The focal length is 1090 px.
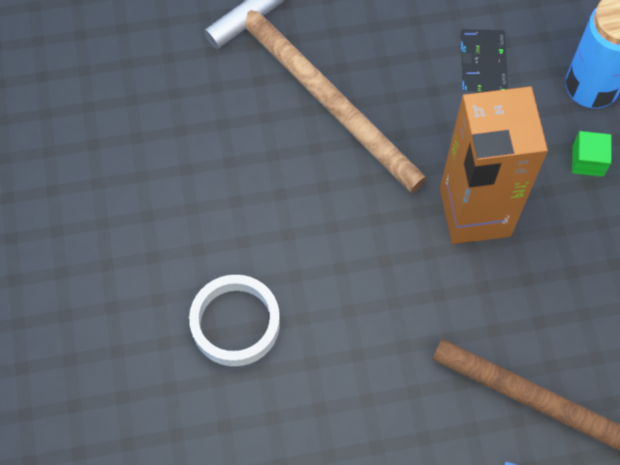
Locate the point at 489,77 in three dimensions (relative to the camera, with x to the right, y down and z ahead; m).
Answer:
(0.214, -0.185, 1.291)

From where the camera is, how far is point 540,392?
1116 mm

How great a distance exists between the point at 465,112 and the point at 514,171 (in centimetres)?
7.6

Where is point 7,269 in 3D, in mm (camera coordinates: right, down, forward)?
(-331, 41, 1199)

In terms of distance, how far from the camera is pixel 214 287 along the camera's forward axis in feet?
3.820

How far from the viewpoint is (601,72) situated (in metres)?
1.198

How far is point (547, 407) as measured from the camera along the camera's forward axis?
111.2 cm

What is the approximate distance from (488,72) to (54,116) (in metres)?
0.514

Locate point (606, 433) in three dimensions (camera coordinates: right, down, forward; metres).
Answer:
(0.303, 0.205, 1.101)

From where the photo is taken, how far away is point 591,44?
3.851ft

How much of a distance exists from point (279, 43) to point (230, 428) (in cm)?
45.5

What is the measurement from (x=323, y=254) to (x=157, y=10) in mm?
378

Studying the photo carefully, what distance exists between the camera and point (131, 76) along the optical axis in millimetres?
1293

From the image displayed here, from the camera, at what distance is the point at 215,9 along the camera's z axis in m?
1.330

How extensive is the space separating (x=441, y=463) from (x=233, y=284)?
28.8 centimetres

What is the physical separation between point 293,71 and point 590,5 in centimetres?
38.1

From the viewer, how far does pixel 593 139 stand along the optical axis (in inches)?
47.93

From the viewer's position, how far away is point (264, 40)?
4.227ft
